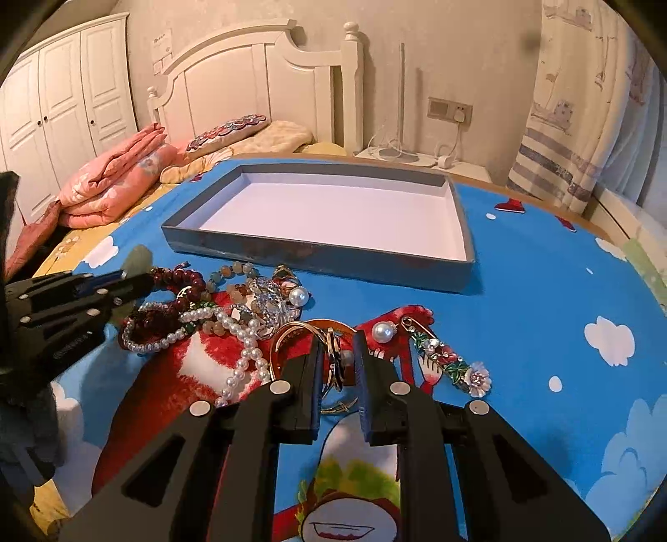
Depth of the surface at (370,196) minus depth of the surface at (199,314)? 13.7cm
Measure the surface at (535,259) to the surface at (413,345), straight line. 18.0cm
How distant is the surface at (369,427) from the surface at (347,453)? 6.6cm
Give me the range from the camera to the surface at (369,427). 6.3cm
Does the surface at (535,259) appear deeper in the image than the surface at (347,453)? yes
